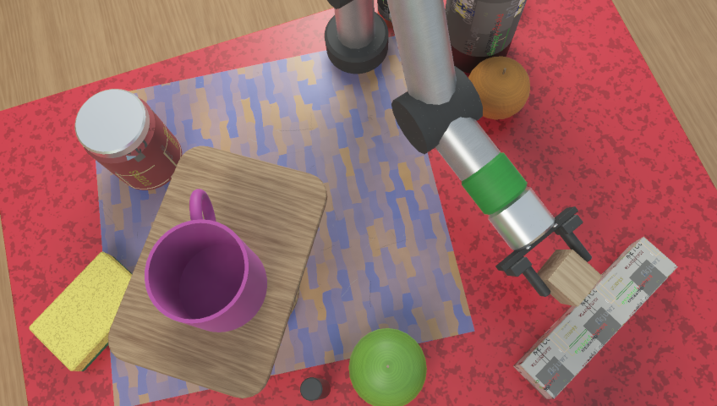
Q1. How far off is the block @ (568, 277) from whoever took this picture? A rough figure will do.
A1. 55 centimeters

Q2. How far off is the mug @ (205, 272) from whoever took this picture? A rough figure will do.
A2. 53 centimeters

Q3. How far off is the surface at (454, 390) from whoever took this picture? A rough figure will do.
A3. 63 centimeters

